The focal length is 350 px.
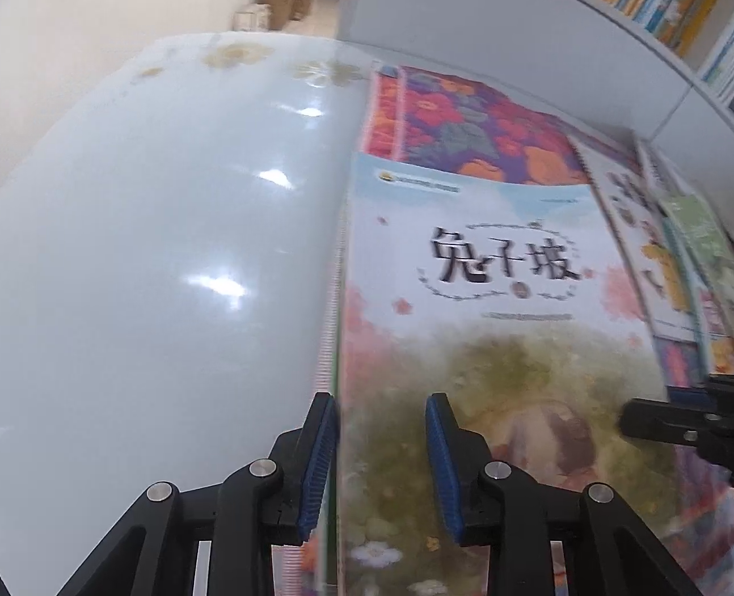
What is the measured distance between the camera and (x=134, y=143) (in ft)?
0.704

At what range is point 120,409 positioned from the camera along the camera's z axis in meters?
0.123

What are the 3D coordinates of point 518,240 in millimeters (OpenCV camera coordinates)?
(85, -33, 181)

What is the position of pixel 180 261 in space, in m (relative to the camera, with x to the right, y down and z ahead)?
(-0.101, -0.020, 0.168)

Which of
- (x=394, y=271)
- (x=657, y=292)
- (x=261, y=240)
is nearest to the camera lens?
(x=394, y=271)

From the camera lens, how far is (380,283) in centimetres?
15.4

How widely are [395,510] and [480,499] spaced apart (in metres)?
0.050

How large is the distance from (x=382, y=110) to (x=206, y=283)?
196mm

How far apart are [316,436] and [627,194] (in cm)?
37.0

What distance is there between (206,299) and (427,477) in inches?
5.06

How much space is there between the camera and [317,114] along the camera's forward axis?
25.6 cm

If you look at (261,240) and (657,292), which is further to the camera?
(657,292)

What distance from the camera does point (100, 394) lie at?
0.407 ft

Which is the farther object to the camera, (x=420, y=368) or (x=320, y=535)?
(x=420, y=368)

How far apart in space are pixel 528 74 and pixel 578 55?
0.083 m

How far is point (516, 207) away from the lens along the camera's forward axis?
7.73 inches

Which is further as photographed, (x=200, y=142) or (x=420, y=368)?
(x=200, y=142)

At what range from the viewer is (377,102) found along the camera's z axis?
265 millimetres

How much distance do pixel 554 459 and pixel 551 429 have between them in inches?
0.54

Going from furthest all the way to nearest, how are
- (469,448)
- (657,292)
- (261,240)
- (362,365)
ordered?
(657,292) → (261,240) → (362,365) → (469,448)

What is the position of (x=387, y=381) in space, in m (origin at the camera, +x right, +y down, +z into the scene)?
(0.008, 0.032, 0.131)

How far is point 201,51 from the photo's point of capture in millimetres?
315

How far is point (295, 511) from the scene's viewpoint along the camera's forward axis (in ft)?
0.213
